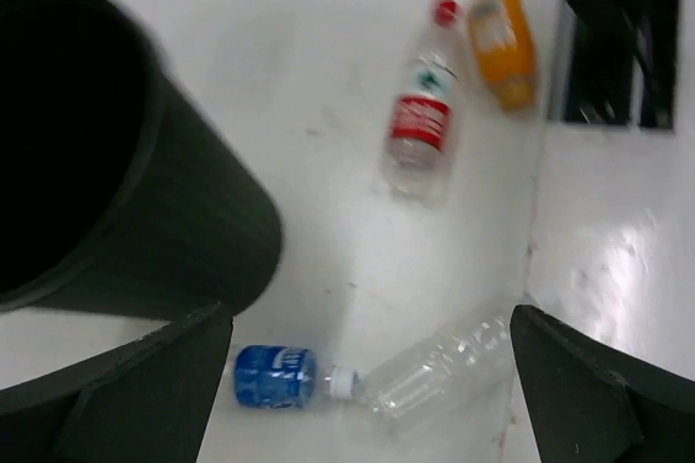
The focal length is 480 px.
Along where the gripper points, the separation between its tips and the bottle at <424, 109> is 34.8 cm.
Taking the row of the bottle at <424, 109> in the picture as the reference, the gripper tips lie below it.
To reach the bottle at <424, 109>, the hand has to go right.
